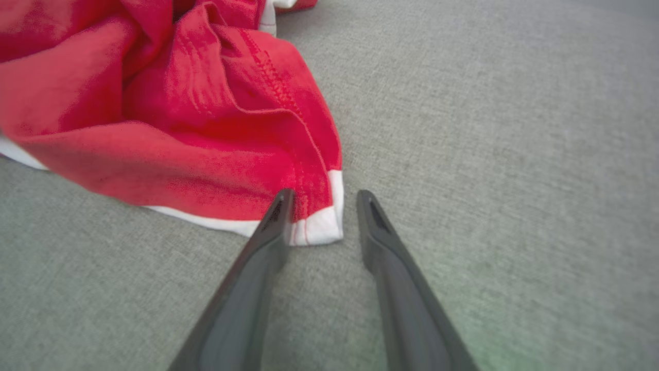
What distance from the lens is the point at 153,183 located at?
103 millimetres

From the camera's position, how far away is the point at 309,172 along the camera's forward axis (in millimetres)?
98

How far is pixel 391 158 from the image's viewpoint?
0.106 m

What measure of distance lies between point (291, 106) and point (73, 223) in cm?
10.8

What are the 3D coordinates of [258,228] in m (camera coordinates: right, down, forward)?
(-0.023, 0.015, 0.084)

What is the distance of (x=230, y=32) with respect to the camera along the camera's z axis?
11.0 centimetres

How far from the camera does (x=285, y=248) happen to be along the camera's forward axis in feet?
0.274

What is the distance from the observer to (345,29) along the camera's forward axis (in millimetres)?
165

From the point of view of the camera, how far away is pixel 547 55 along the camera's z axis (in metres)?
0.139

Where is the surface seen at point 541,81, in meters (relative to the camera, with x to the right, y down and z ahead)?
(0.110, -0.052, 0.126)

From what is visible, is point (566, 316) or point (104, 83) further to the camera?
point (104, 83)

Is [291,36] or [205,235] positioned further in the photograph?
[291,36]

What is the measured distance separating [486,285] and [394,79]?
10.4 cm

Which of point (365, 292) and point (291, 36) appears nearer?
point (365, 292)

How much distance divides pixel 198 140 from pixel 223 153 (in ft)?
0.050

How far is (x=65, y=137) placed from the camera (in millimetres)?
81

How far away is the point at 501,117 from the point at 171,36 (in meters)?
0.153
